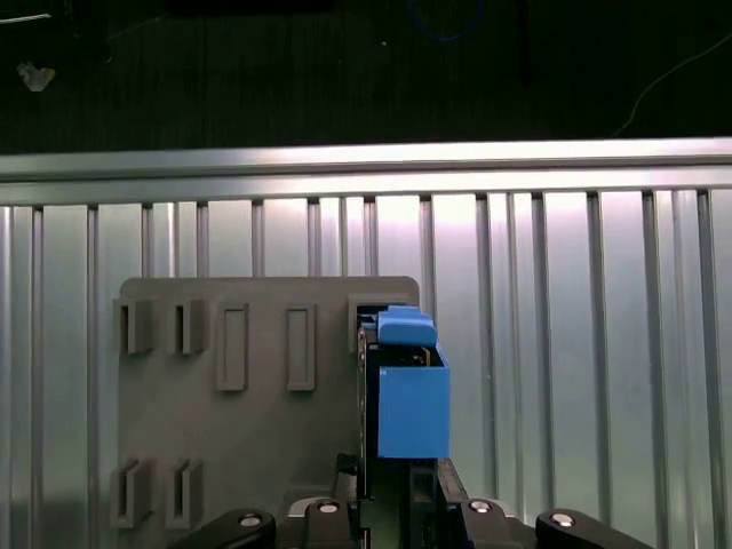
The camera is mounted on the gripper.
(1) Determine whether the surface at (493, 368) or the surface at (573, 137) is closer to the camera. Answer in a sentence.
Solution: That would be the surface at (493, 368).
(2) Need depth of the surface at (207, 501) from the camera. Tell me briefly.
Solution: Somewhere near 30.4 cm.
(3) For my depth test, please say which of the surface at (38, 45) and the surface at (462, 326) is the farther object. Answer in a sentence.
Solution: The farther one is the surface at (38, 45).
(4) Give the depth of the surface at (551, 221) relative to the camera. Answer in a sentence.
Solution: It's 32.0 cm away.
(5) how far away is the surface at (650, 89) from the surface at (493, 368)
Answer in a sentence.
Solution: It's about 118.1 cm.
